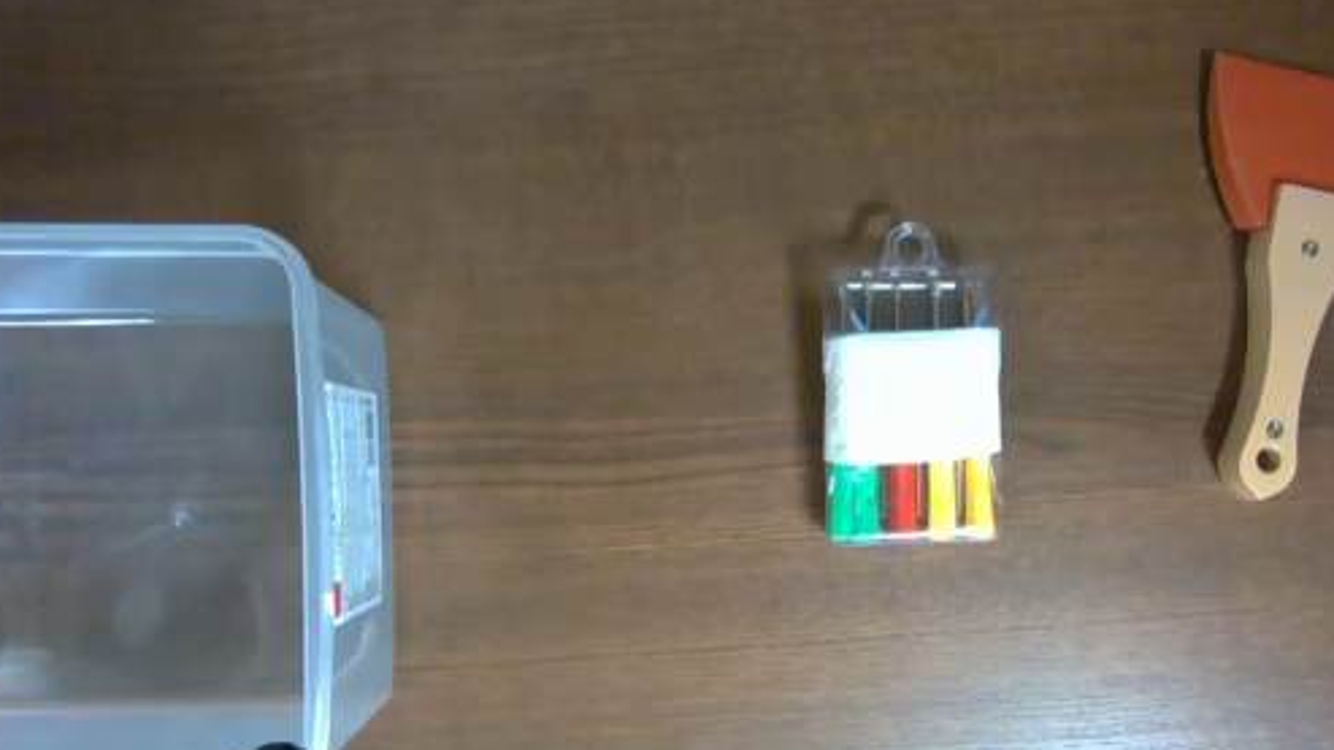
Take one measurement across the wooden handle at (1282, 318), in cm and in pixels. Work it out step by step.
Physical size ≈ 12.9 cm
Edges: (1238, 493), (1314, 191)
Apparent size = √((1314 − 1238)² + (493 − 191)²) = 311 px
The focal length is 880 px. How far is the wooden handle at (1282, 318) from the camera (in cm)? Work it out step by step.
Depth = focal length × physical size ÷ apparent size = 880 × 12.9 ÷ 311 = 36.5 cm
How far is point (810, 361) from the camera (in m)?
0.371
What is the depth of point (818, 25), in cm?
37.1
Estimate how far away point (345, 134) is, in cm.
36.5
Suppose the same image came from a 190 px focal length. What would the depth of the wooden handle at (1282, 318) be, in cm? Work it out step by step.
Depth = focal length × physical size ÷ apparent size = 190 × 12.9 ÷ 311 = 7.9 cm
